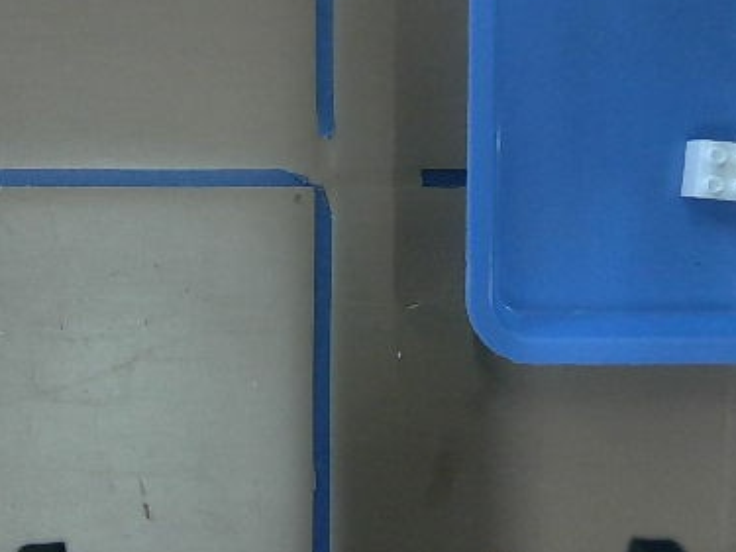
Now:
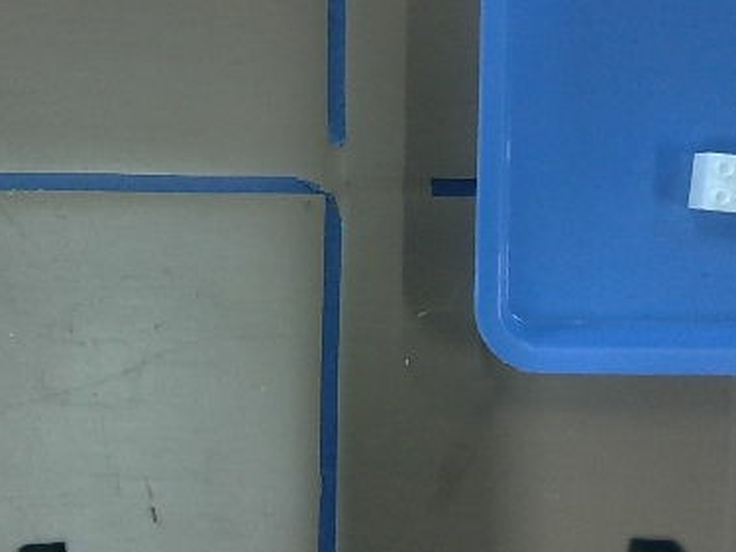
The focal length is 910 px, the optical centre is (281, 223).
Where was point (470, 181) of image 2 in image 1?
[460, 171]
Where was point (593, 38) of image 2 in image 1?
[583, 25]
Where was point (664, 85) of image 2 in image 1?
[655, 72]
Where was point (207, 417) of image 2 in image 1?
[198, 412]
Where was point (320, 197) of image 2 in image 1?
[310, 190]
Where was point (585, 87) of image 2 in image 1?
[576, 75]
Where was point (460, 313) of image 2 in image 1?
[452, 305]
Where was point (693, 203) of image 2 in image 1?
[686, 191]
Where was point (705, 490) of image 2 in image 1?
[701, 479]
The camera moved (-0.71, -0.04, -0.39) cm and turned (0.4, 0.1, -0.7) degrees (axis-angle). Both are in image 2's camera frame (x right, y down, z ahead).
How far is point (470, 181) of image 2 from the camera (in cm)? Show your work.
Match in image 1: (460, 171)
Lens distortion: small
Without the rotation = (460, 171) rotated by (-0.4, -0.1, 0.7) degrees = (459, 180)
Disparity in x = 459 − 470 = -11 px
Pixels from centre = 459 − 281 = 178 px
Depth = (focal length × move right − pixels from centre × move ahead) / disparity = (910 × (-0.71) − 178 × (-0.39)) / (-11) = (-646.1 − (-69.42)) / (-11) = -576.68 / (-11) = 52.4 cm
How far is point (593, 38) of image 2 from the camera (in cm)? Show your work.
Match in image 1: (583, 25)
Lens distortion: small
Without the rotation = (583, 25) rotated by (-0.4, -0.1, 0.7) degrees = (583, 35)
Disparity in x = 583 − 593 = -10 px
Pixels from centre = 583 − 281 = 302 px
Depth = (focal length × move right − pixels from centre × move ahead) / disparity = (910 × (-0.71) − 302 × (-0.39)) / (-10) = (-646.1 − (-117.78)) / (-10) = -528.32 / (-10) = 52.8 cm
